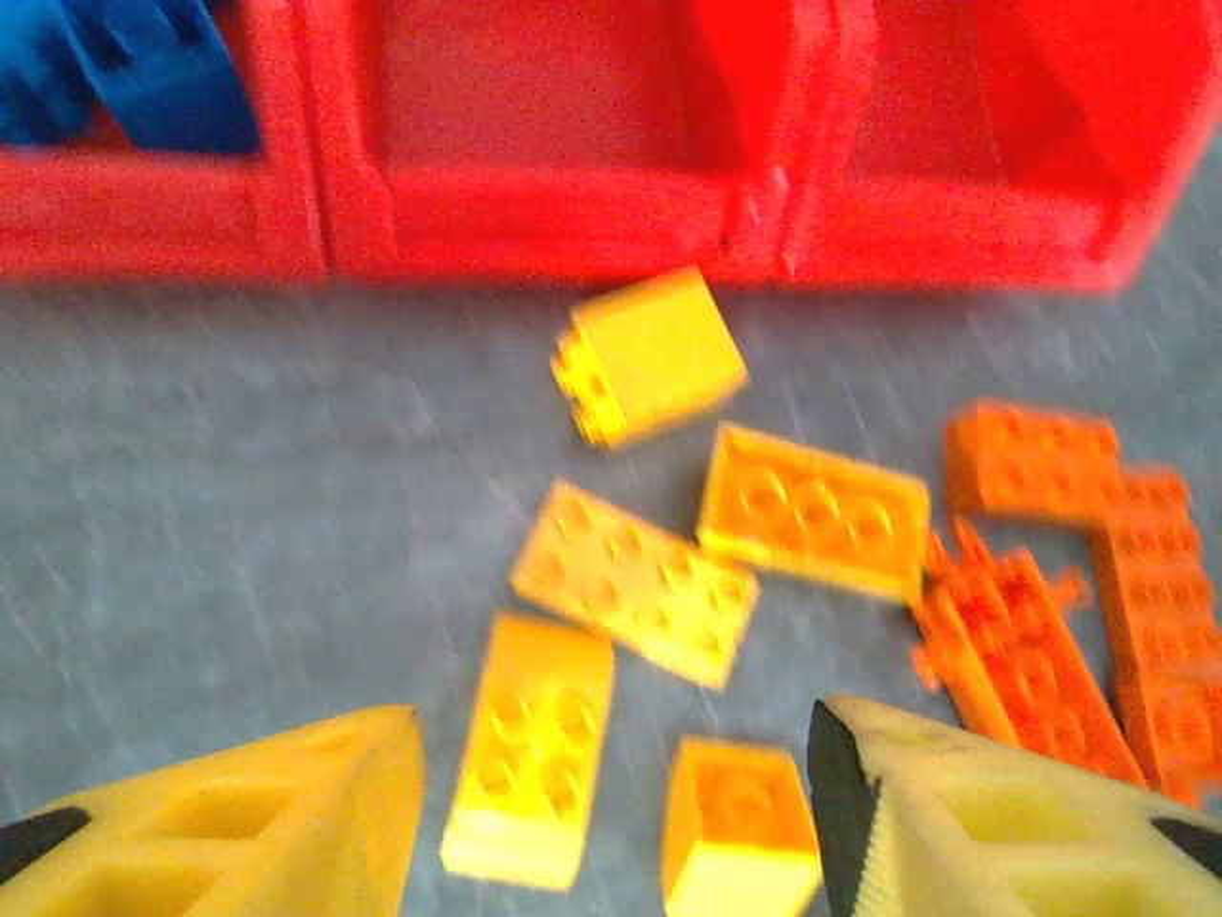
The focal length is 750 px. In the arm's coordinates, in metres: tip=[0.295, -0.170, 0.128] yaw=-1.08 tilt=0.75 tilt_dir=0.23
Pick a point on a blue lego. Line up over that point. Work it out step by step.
Blue lego: pixel (155, 58)
Where the gripper would land: (526, 703)
Gap right in the image ≈ -0.098 m
Gap up in the image ≈ 0.153 m
Image right, in the arm's axes = (cos(yaw), sin(yaw)) = (cos(-1.08), sin(-1.08)) = (0.471, -0.882)
Image up, in the arm's axes = (-sin(yaw), cos(yaw)) = (0.882, 0.471)
Move = gap right × image right + gap up × image up = -0.098 × (0.471, -0.882) + 0.153 × (0.882, 0.471) = (0.089, 0.158) m
Target = tip + move = (0.295, -0.170) + (0.089, 0.158) = (0.384, -0.012) m
Distance to move = √(0.089² + 0.158²) = 0.181 m
Lined up before the move (within 0.02 m)? 0.181 ≥ 0.02, so no
